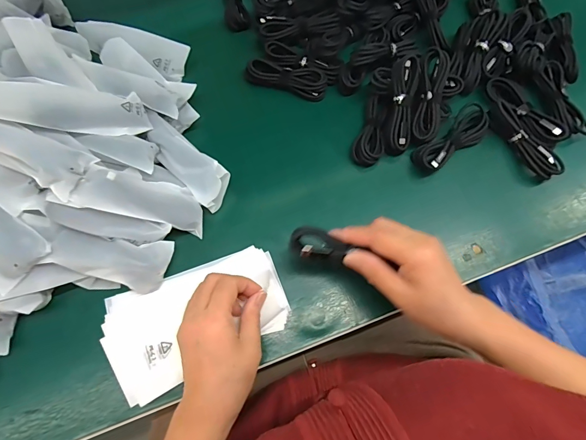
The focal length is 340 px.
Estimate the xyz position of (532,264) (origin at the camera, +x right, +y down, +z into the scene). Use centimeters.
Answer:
(63.0, 11.6, 93.7)

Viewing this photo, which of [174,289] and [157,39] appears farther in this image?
[157,39]

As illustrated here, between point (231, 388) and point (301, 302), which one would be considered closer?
point (231, 388)

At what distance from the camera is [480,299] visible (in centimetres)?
31.9

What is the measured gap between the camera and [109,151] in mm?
362

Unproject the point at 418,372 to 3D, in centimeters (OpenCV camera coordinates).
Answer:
(8.5, 10.2, 24.0)

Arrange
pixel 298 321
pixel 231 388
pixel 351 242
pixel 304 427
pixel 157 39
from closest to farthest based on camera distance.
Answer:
pixel 304 427, pixel 231 388, pixel 351 242, pixel 298 321, pixel 157 39

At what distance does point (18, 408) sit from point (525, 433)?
0.414m

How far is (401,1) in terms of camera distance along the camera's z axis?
498 millimetres

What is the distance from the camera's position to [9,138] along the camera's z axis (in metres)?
0.298

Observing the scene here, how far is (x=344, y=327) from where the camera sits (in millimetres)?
364

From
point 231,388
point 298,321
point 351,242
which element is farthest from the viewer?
point 298,321

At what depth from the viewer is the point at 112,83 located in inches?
15.69

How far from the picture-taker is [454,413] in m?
0.208

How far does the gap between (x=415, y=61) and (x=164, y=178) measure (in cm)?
32.6

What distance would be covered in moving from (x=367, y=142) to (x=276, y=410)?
12.46 inches

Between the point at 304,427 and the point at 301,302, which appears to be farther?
the point at 301,302

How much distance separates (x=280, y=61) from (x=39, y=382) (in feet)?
1.498

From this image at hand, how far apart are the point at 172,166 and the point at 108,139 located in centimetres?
7.1

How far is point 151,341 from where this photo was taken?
0.342 meters

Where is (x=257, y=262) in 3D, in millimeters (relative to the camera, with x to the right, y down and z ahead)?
(-38, 45, 371)

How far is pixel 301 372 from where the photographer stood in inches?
14.34

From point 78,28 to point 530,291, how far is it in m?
1.113
